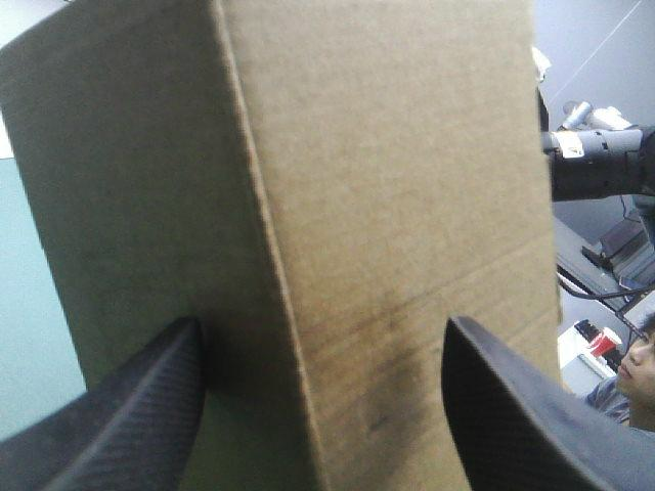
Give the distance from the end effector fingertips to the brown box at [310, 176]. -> approx. 4.3 cm
